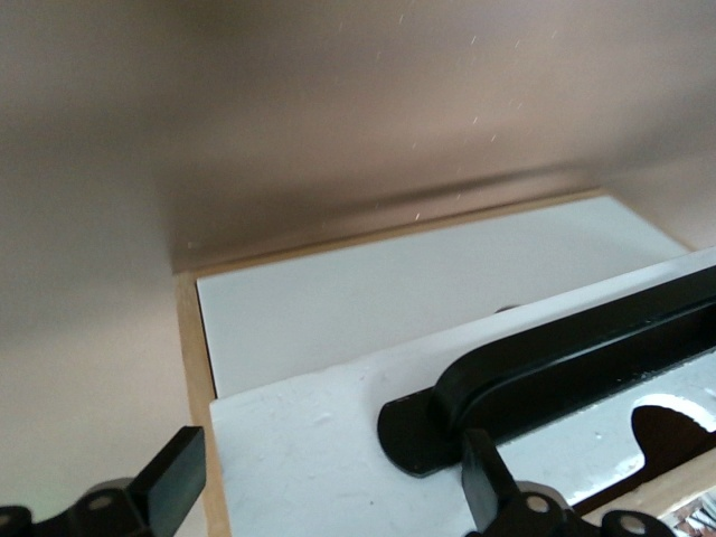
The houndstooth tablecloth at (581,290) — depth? No houndstooth tablecloth in this image
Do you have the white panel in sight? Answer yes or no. Yes
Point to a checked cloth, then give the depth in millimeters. Not in this picture
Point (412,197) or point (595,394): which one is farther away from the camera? Point (412,197)
